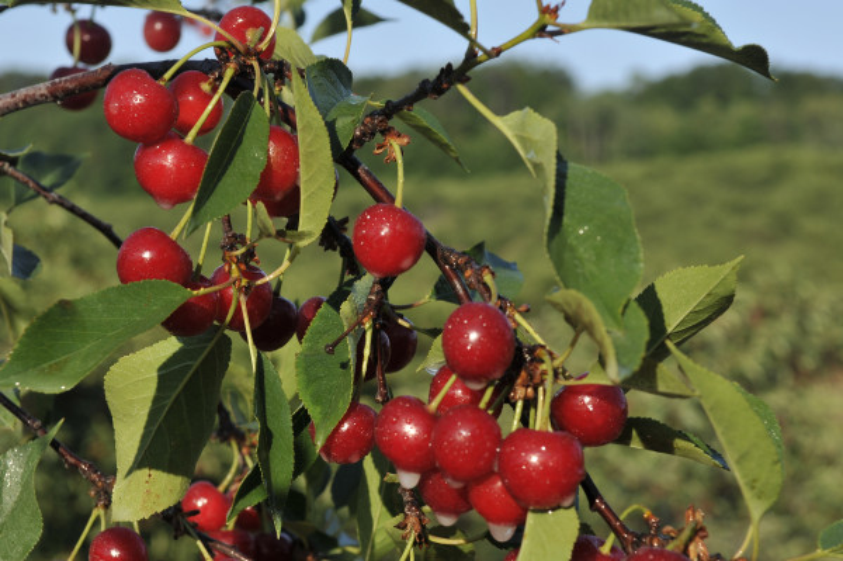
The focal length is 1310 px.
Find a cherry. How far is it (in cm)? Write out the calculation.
Position in the image: (406, 437)
Endpoints: (401, 395), (412, 487)
Size in the image = √((412 − 401)² + (487 − 395)²) = 93 px
Physical size ≈ 2.4 cm
Depth = focal length × physical size / size in the image = 1310 × 2.4 / 93 = 33.8 cm
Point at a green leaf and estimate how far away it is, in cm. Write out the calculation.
Position in the image: (163, 418)
Endpoints: (129, 519), (188, 338)
Size in the image = √((188 − 129)² + (519 − 338)²) = 190 px
Physical size ≈ 5.5 cm
Depth = focal length × physical size / size in the image = 1310 × 5.5 / 190 = 37.9 cm
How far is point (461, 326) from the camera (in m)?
0.330
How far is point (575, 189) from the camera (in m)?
0.329
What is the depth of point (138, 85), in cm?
35.8
